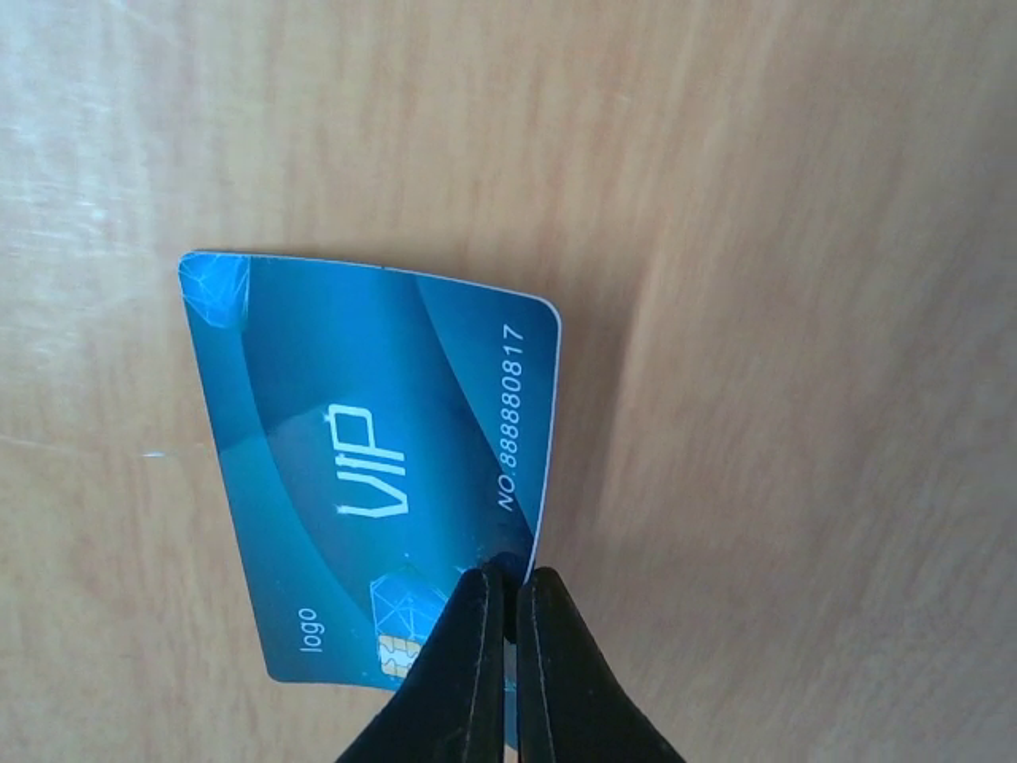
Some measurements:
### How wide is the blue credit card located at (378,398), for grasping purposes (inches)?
1.9 in

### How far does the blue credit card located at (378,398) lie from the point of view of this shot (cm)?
8.8 cm from the camera.

